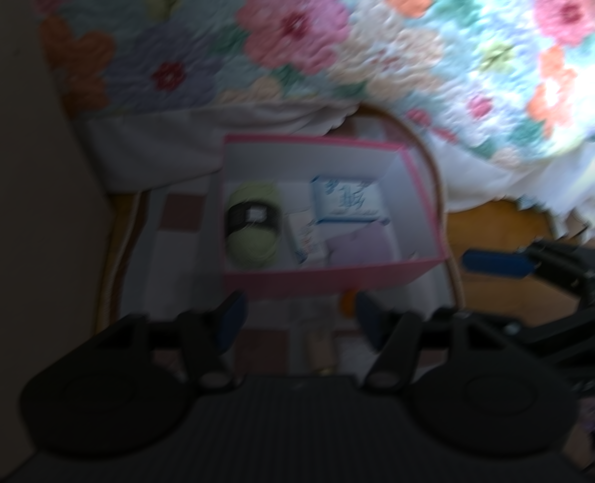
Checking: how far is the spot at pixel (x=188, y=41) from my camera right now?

Depth: 27.6 cm.

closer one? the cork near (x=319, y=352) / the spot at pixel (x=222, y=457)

The spot at pixel (x=222, y=457), I think.

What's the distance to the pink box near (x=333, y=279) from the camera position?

I'd estimate 33.0 cm.

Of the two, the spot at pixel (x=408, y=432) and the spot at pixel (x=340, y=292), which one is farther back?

It would be the spot at pixel (x=340, y=292).

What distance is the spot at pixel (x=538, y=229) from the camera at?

Its depth is about 60.1 cm.

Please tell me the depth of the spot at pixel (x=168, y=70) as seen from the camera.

The camera is 29.3 cm from the spot at pixel (x=168, y=70).

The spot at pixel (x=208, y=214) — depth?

Estimated at 41.9 cm.

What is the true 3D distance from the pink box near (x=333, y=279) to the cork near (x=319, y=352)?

approx 9.2 cm

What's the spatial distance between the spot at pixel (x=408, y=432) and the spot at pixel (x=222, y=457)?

approx 3.5 cm

